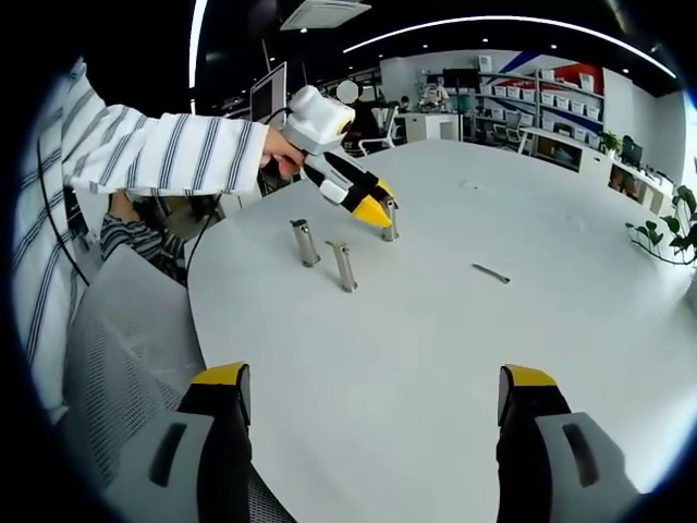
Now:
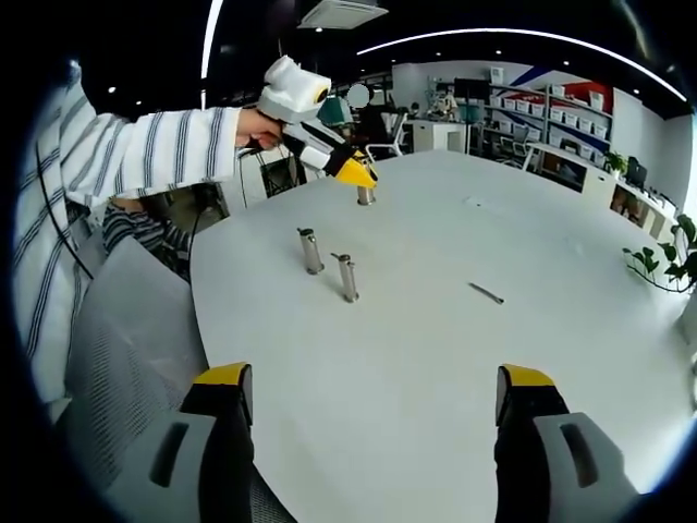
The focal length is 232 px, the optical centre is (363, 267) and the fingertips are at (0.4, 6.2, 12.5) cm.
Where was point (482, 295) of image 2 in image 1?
[487, 276]
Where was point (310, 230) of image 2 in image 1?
[303, 220]
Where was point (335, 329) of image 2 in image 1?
[334, 321]
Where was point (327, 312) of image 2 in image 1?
[325, 304]
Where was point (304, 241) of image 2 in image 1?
[297, 232]
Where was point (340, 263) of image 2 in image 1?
[335, 251]
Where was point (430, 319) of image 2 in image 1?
[433, 305]
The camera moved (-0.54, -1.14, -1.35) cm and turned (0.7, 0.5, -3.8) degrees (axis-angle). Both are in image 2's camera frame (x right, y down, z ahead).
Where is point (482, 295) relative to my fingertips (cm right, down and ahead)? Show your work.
Same point in image 1: (487, 276)
Lens distortion: small
Without the rotation = (487, 276) rotated by (-0.7, -0.5, 3.8) degrees = (484, 287)
Shift in y = 287 - 295 = -8 px, too small to triangulate
Depth by eye: about 26.8 cm
Right of the camera: about 15.4 cm
Down from the camera: about 3.7 cm
From the fingertips = (right, down, depth) - fingertips = (15.4, 3.7, 26.8) - (0.4, 6.2, 12.5) = (15.0, -2.5, 14.3) cm
Would the fingertips close on that exact spot? no
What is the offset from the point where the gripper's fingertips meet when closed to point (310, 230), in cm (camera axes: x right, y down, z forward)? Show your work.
Same point in image 1: (303, 220)
Lens distortion: small
Without the rotation = (303, 220) rotated by (-0.7, -0.5, 3.8) degrees = (304, 219)
Shift in y = 219 - 230 = -11 px
Pixels from centre = 219 - 267 = -48 px
Depth = (focal length * move down - pixels from centre * move ahead) / shift = (232 * (-1.14) - (-48) * (-1.35)) / (-11) = (-264.48 - 64.8) / (-11) = -329.28 / (-11) = 29.9 cm
Right of the camera = (x - centre x) * depth / focal length = (310 - 363) * 29.9 / 232 = -6.8 cm
Down from the camera = (y - centre y) * depth / focal length = (230 - 267) * 29.9 / 232 = -4.8 cm
From the fingertips = (right, down, depth) - fingertips = (-6.8, -4.8, 29.9) - (0.4, 6.2, 12.5) = (-7.2, -11.0, 17.4) cm
Would the fingertips close on that exact spot? no
